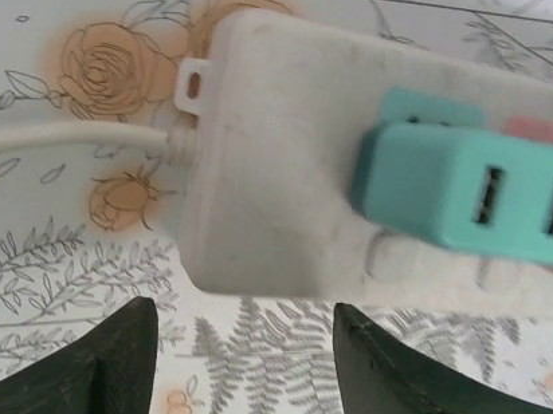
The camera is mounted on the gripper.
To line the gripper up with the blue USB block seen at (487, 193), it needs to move 5 cm right.
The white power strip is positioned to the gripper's right.
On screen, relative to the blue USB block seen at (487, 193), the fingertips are lower.
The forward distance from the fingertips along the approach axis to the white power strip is 4 cm.
